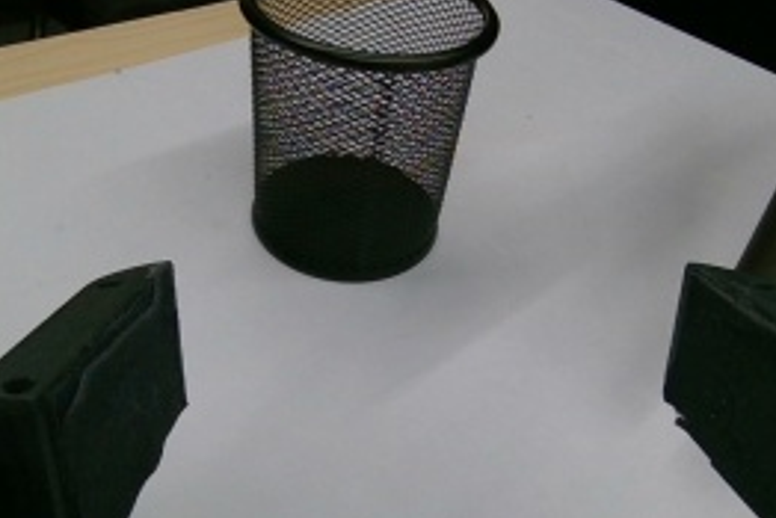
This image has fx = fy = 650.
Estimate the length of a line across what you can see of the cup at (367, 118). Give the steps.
True size ≈ 7.7 cm
Edges: (253, 118), (463, 118)
Size in pixels = 463 - 253 = 210 px
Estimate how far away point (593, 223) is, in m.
0.314
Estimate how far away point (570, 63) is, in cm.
43.6
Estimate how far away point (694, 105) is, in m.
0.415
